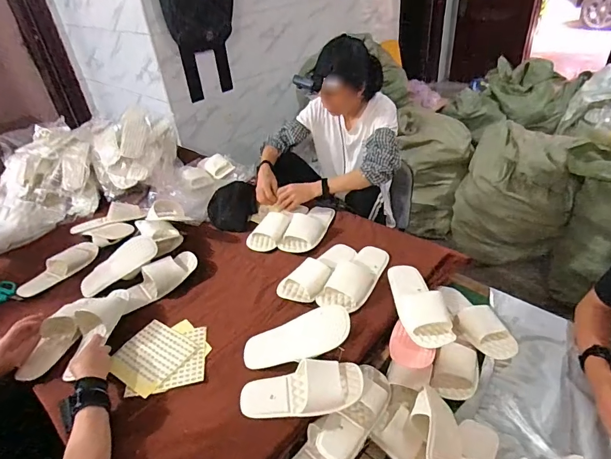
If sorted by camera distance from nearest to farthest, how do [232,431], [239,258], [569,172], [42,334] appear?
[232,431], [42,334], [239,258], [569,172]

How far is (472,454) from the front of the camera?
77.6cm

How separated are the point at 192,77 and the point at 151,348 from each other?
2.02 m

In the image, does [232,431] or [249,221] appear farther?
[249,221]

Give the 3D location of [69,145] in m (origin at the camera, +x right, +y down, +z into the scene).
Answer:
(-0.926, -0.330, 1.559)

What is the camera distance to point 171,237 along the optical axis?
1230mm

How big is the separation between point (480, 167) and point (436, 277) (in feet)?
4.19

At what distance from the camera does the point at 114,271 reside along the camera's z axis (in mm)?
1125

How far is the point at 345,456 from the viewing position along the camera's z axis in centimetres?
77.5

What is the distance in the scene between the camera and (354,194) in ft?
4.70

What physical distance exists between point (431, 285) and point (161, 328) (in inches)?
28.84

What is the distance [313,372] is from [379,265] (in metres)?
0.40

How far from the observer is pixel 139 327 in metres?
1.00

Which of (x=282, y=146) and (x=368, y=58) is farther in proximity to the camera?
(x=282, y=146)

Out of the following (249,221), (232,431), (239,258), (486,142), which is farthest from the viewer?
(486,142)

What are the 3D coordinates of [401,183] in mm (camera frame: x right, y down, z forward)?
(396, -190, 1630)

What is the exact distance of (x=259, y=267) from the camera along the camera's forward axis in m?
1.17

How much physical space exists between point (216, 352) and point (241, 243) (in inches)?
16.79

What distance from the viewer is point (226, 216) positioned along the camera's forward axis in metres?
1.39

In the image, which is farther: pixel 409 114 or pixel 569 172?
pixel 409 114

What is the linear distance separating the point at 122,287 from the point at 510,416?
1.00m

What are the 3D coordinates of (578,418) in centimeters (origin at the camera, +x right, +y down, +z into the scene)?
(57.8, 39.9, 83.9)

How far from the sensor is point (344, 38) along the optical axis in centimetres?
127.8
